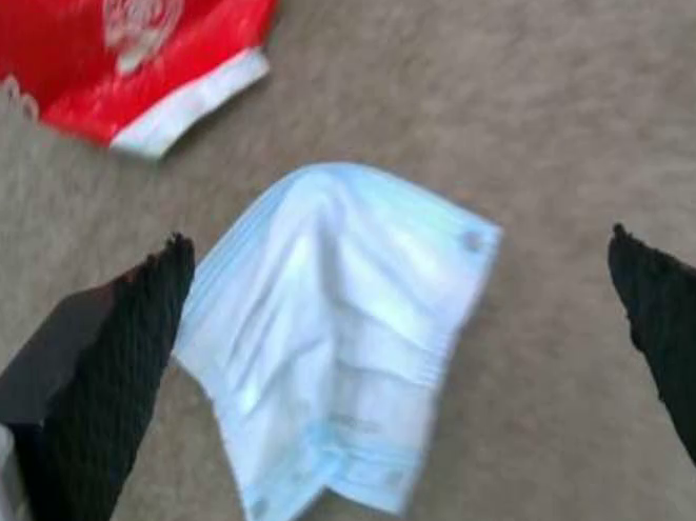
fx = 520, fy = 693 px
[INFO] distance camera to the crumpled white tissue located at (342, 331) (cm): 19.9
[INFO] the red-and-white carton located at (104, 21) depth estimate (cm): 24.9
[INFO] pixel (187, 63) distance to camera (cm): 26.9
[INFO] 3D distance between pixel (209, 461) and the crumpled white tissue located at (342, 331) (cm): 6.9
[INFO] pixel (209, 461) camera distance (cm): 21.1
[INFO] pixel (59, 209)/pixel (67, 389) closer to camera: pixel (67, 389)
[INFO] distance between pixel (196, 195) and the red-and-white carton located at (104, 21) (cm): 7.5
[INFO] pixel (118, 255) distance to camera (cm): 26.1
